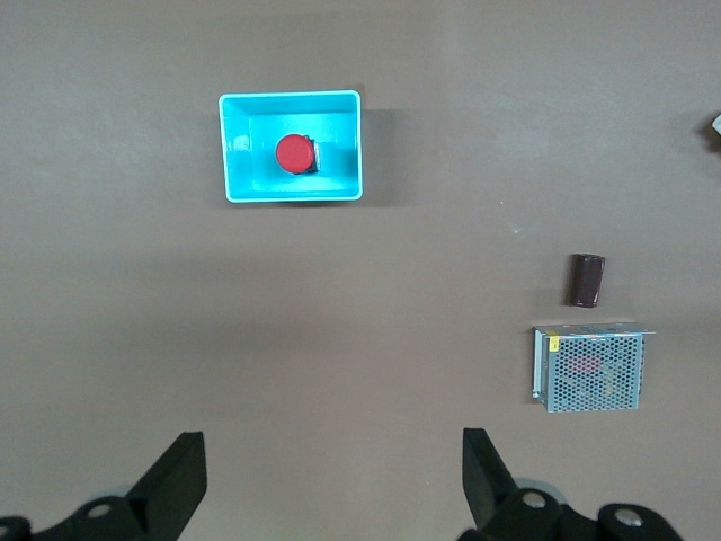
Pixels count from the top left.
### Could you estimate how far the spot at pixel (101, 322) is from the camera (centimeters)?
It's about 57.0 cm away.

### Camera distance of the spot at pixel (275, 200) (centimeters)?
Its depth is about 46.2 cm.

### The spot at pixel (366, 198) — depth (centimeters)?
That's 52.5 cm.

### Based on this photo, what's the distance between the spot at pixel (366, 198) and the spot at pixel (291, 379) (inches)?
~10.0 in

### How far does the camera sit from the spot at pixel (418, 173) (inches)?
I'd say 20.3 in.

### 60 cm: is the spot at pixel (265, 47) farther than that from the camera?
Nope.

